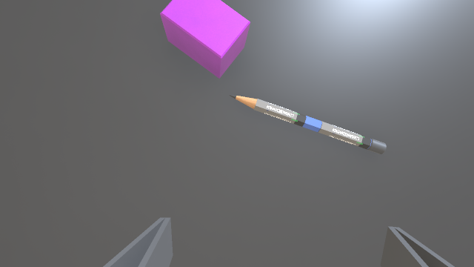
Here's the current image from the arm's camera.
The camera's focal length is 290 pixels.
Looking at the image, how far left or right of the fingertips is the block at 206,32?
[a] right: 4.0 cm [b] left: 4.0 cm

[b] left: 4.0 cm

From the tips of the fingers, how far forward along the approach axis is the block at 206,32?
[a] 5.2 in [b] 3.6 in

[a] 5.2 in

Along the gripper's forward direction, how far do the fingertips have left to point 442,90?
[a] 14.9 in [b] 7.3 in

[b] 7.3 in

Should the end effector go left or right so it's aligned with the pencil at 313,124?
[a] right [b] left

[a] right

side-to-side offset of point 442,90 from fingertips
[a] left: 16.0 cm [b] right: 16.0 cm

[b] right: 16.0 cm

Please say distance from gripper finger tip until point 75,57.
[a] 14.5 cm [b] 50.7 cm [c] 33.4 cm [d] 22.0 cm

[d] 22.0 cm

